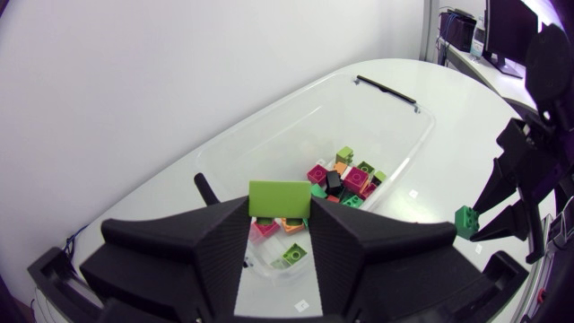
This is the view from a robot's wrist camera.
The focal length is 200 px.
Give me the depth of pixel (308,118).
A. 32.2 cm B. 68.3 cm
A
Give the depth of pixel (346,162) relative to the camera.
A. 19.9 cm B. 10.4 cm C. 38.2 cm D. 73.1 cm
C
What is the true 3D distance from pixel (372,170) to pixel (282,6)?
A. 171.7 cm B. 90.6 cm C. 47.8 cm
C
What's the distance from my viewpoint to pixel (269,299)?
A. 53.0 cm B. 25.0 cm
B
If I'm looking through this camera, how far away is pixel (441,55)?
A. 203.7 cm B. 95.2 cm C. 139.3 cm
B
Please estimate how far pixel (330,72) lies from pixel (308,118).
A. 48.1 cm B. 25.9 cm C. 89.3 cm D. 165.7 cm
A
Tell me how far into the scene pixel (282,6) sits, measured from the camera.
A. 102.1 cm B. 46.8 cm
B
